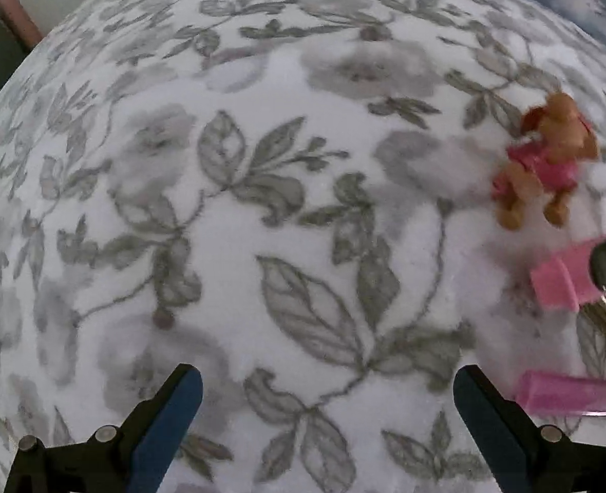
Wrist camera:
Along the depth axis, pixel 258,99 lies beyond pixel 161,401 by 85 millimetres.
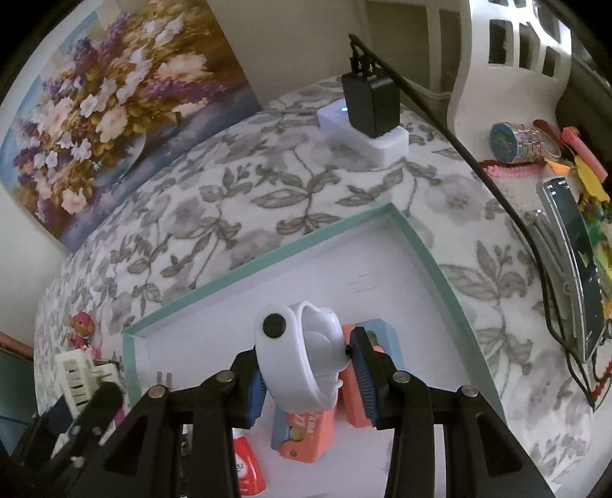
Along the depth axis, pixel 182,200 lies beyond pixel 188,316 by 83 millimetres.
